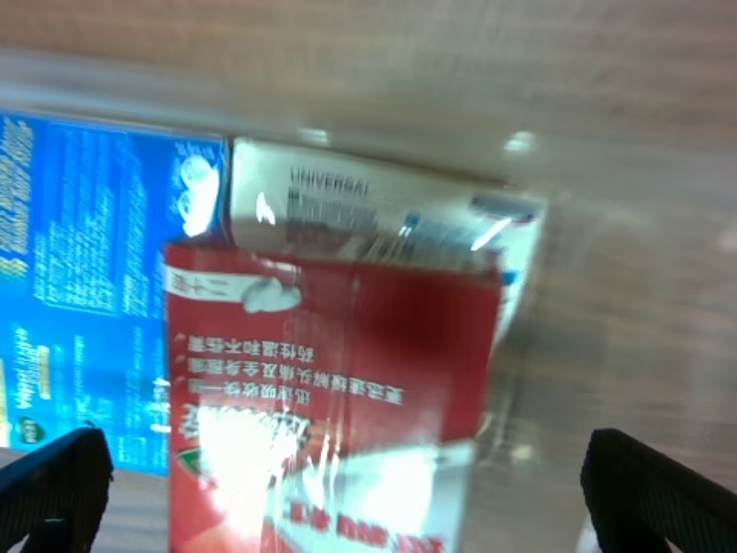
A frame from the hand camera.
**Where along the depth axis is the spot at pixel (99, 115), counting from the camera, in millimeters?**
Roughly 165 millimeters.

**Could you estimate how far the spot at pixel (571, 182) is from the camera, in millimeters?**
Roughly 164 millimeters from the viewpoint.

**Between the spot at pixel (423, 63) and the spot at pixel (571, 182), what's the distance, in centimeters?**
My estimate is 6.1 centimeters.

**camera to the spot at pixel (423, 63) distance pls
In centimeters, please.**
The spot at pixel (423, 63) sits about 15.8 centimeters away.

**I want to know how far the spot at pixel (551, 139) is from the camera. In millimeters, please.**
Maybe 161 millimeters.

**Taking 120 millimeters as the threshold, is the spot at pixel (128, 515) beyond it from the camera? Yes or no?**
Yes

